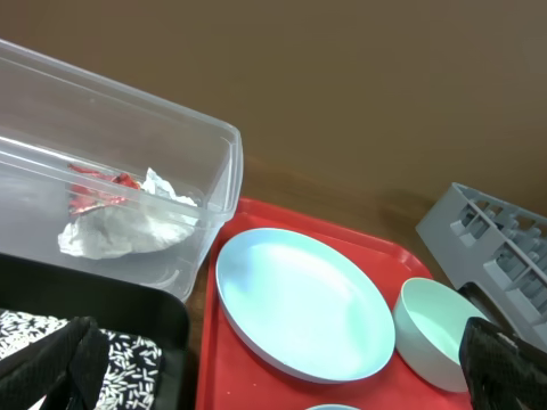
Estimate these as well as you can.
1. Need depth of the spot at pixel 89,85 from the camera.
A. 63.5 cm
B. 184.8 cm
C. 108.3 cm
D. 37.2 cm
D
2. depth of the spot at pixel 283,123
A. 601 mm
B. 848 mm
A
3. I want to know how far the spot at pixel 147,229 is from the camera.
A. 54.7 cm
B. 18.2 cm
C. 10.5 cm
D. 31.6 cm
D
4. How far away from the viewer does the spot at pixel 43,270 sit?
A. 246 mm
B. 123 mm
A
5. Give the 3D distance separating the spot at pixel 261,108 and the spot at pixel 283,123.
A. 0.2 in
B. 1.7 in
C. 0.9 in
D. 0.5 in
B
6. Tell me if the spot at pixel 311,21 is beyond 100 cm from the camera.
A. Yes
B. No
B
